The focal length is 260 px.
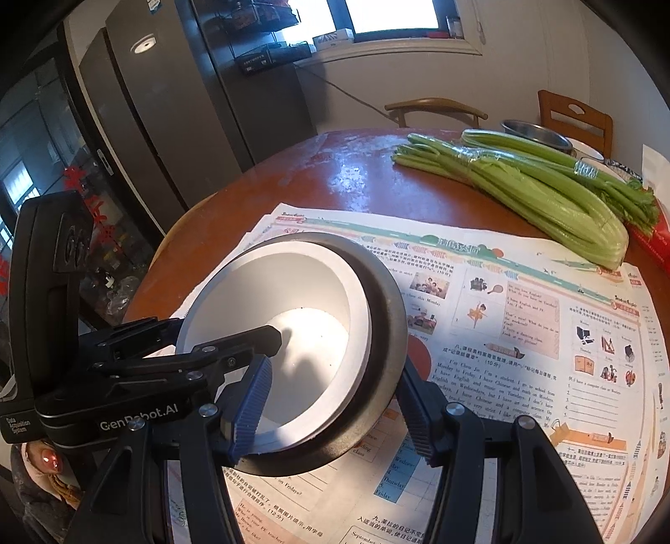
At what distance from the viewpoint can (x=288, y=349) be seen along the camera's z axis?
6.11 inches

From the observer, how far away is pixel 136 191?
3.706 ft

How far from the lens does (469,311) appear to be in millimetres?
198

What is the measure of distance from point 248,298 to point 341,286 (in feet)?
0.23

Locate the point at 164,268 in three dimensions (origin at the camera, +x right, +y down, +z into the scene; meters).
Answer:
(-0.282, -0.041, 0.367)

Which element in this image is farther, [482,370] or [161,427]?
[482,370]

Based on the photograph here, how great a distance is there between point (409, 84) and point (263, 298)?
4.237 ft

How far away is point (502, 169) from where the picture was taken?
252 millimetres

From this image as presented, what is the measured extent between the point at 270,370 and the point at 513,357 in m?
0.18

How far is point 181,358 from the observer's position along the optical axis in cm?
9.9

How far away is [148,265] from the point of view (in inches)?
58.19

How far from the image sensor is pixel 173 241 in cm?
42.0

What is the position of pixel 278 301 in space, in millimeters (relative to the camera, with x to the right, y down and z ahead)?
(-34, 5, 162)

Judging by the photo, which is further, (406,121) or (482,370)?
(406,121)

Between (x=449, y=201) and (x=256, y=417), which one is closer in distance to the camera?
(x=256, y=417)

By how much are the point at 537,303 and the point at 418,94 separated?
122.1cm

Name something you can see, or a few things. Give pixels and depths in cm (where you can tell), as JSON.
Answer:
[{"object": "white bowl", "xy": [289, 331], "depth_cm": 16.1}, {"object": "refrigerator", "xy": [168, 105], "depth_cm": 62.3}, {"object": "metal bowl", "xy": [536, 132]}, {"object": "dark bowl", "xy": [387, 335], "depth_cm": 10.7}]

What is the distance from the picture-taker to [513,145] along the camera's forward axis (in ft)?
0.99
